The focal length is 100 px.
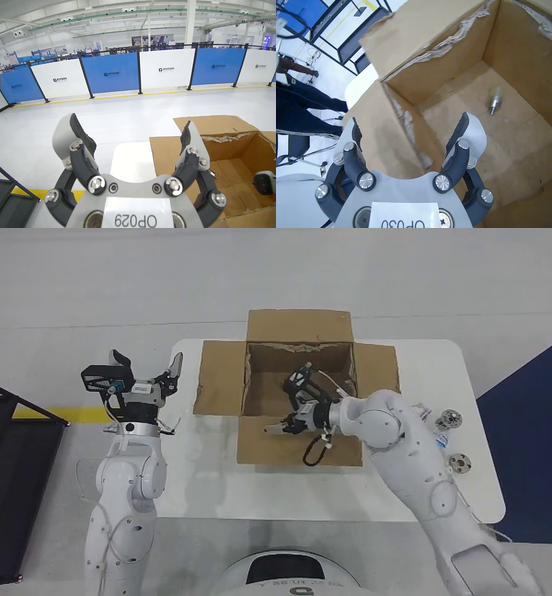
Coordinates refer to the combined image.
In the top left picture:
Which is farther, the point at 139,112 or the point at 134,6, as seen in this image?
the point at 134,6

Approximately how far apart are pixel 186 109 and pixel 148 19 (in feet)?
27.464

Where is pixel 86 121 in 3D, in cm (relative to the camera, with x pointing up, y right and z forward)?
(-9.1, -89.7, 193.3)

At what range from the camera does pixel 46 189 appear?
100.3 centimetres

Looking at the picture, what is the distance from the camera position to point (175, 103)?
7.734 feet

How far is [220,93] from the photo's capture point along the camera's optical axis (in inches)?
107.34

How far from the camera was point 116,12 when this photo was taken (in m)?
6.801

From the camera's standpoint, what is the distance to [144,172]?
1.719 feet

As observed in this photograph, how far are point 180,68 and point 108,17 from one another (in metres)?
8.499

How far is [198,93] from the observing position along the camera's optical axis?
279.5 cm

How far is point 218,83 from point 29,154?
4563 millimetres

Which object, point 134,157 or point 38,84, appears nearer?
point 134,157

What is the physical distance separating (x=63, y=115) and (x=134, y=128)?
1638mm

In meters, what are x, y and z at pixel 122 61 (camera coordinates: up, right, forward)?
(1.390, -0.296, 2.562)

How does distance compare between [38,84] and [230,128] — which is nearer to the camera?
[230,128]

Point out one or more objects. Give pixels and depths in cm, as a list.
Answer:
- fence (168, 71): 271.5 cm
- ceiling (108, 19): 754.6 cm

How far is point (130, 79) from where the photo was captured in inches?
110.33

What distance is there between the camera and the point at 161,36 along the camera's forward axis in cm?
841.0
